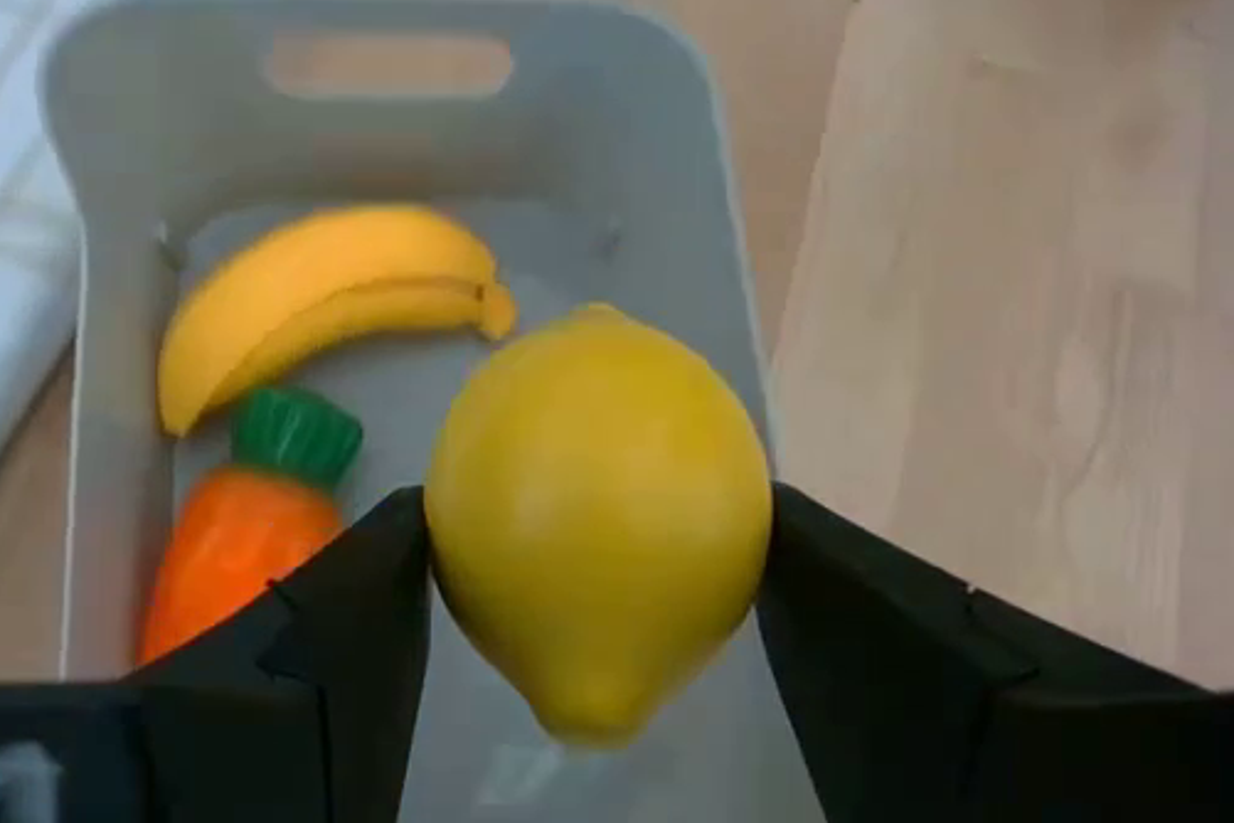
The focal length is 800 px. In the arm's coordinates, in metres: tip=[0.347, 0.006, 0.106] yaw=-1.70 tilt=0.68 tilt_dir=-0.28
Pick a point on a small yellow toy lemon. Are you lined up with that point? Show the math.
Small yellow toy lemon: pixel (602, 508)
Where the gripper would land if it went straight down: (591, 520)
Error right in the picture ≈ -0.005 m
Error up in the picture ≈ -0.004 m
Picture right, in the arm's axes = (cos(yaw), sin(yaw)) = (cos(-1.70), sin(-1.70)) = (-0.129, -0.992)
Picture up, in the arm's axes = (-sin(yaw), cos(yaw)) = (0.992, -0.129)
Move = error right × picture right + error up × picture up = -0.005 × (-0.129, -0.992) + (-0.004) × (0.992, -0.129) = (-0.003, 0.005) m
New position = tip + move = (0.347, 0.006) + (-0.003, 0.005) = (0.344, 0.011) m
Distance to move = √((-0.003)² + 0.005²) = 0.006 m
Lined up (within 0.02 m)? 0.006 < 0.02, so yes
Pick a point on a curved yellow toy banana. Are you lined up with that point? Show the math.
Curved yellow toy banana: pixel (318, 304)
Where the gripper would land if it went straight down: (591, 520)
Error right in the picture ≈ -0.050 m
Error up in the picture ≈ 0.062 m
Picture right, in the arm's axes = (cos(yaw), sin(yaw)) = (cos(-1.70), sin(-1.70)) = (-0.129, -0.992)
Picture up, in the arm's axes = (-sin(yaw), cos(yaw)) = (0.992, -0.129)
Move = error right × picture right + error up × picture up = -0.050 × (-0.129, -0.992) + 0.062 × (0.992, -0.129) = (0.068, 0.042) m
New position = tip + move = (0.347, 0.006) + (0.068, 0.042) = (0.415, 0.048) m
Distance to move = √(0.068² + 0.042²) = 0.080 m
Lined up (within 0.02 m)? 0.080 ≥ 0.02, so no
